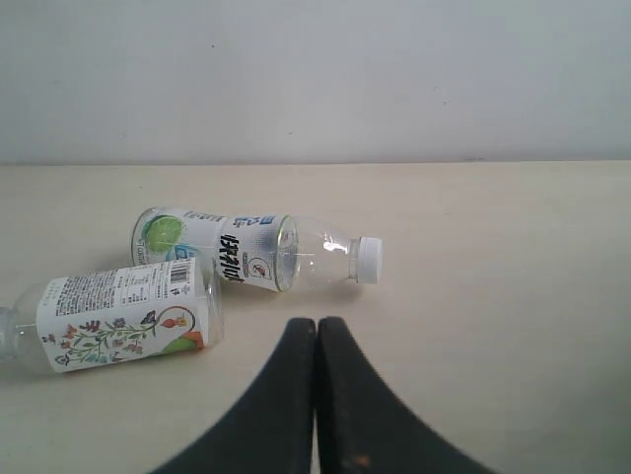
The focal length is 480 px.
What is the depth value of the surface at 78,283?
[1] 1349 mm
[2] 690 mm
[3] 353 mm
3
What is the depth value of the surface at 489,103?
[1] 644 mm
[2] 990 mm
1
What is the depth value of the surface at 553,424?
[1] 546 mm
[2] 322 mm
2
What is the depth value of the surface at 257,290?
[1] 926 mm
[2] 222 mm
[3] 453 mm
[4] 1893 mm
3
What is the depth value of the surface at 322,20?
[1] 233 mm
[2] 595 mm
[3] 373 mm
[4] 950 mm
2
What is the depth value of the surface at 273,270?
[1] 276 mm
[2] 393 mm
2
